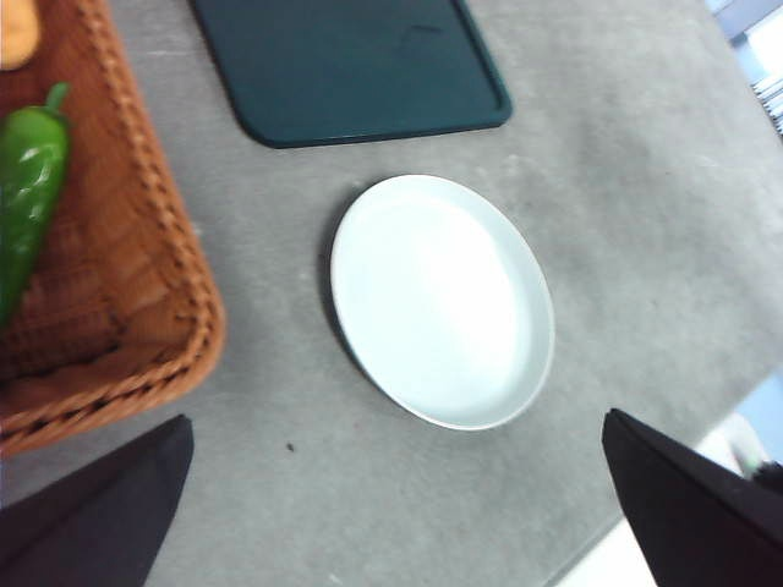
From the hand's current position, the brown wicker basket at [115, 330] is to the left.
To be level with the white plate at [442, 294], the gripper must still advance 11.0 inches.
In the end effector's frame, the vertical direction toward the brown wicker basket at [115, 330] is down.
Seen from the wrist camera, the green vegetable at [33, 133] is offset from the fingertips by 6.7 inches left.
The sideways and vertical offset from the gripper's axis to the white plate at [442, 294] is 1.2 inches right and 2.8 inches down.
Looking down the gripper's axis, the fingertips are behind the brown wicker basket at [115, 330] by 6.0 inches.
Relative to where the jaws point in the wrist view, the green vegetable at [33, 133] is 2.0 inches up.
